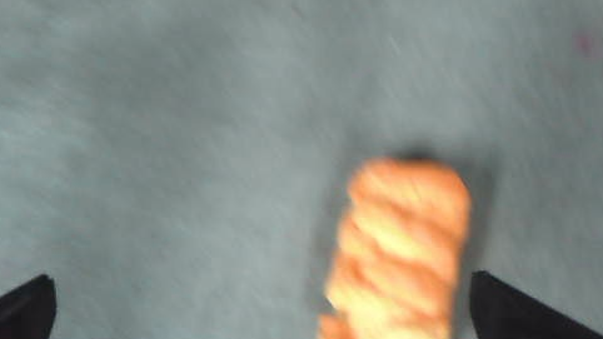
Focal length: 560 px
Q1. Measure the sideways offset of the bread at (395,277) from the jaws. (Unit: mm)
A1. right: 61 mm

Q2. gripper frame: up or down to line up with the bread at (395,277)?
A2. down

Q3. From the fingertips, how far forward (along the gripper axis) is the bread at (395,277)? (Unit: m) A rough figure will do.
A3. approximately 0.12 m

